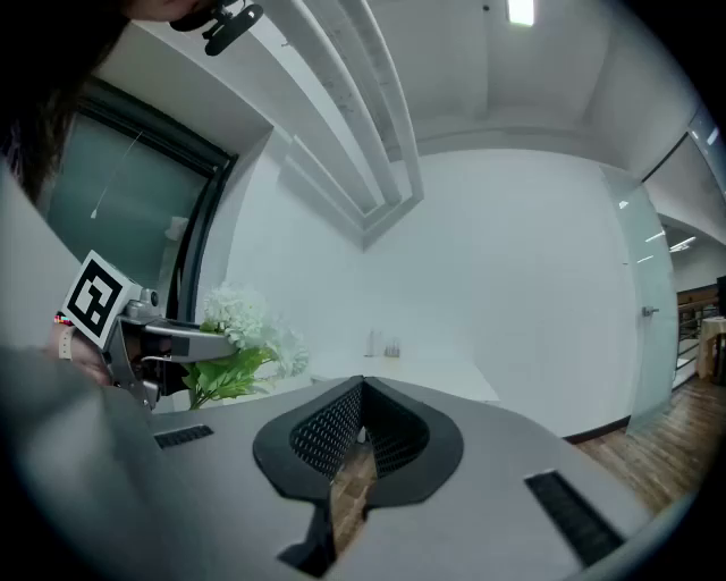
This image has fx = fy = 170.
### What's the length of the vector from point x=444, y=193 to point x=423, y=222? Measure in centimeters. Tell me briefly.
Straight line: 32.2 centimeters.

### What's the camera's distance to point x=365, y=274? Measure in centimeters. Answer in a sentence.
It's about 137.1 centimeters away.

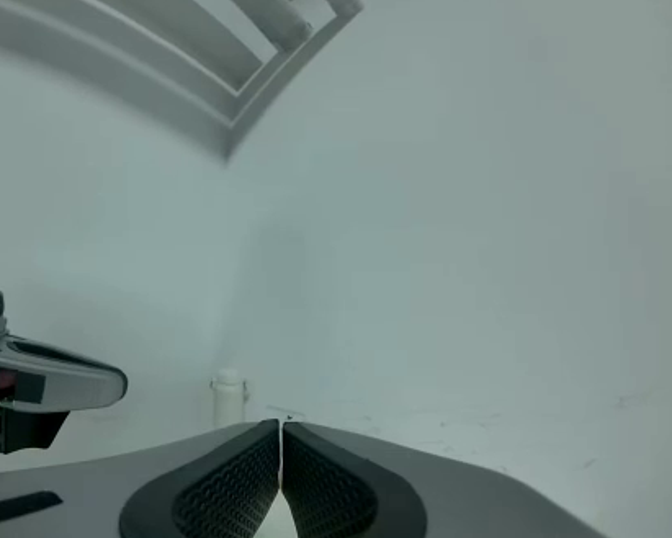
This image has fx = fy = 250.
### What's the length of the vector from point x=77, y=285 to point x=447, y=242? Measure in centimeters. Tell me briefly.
Straight line: 65.1 centimeters.

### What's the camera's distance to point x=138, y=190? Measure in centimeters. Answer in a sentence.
It's about 45.0 centimeters away.

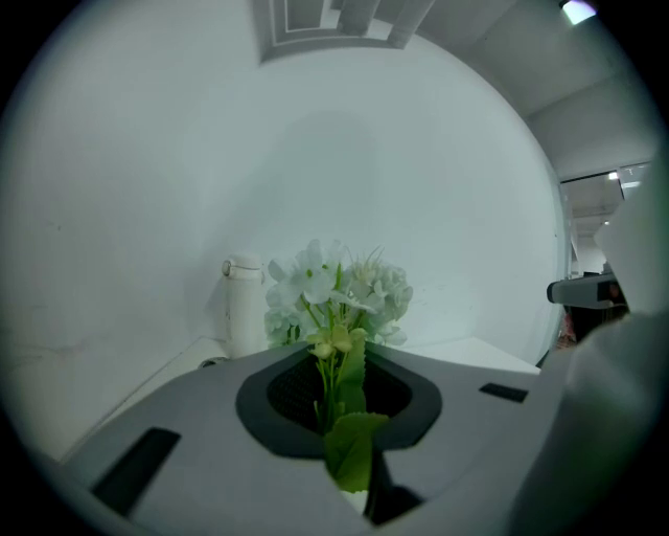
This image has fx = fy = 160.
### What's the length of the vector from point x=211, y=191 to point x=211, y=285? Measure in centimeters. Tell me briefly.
Straight line: 21.1 centimeters.

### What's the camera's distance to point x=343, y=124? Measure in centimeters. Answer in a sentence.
It's about 31.5 centimeters away.

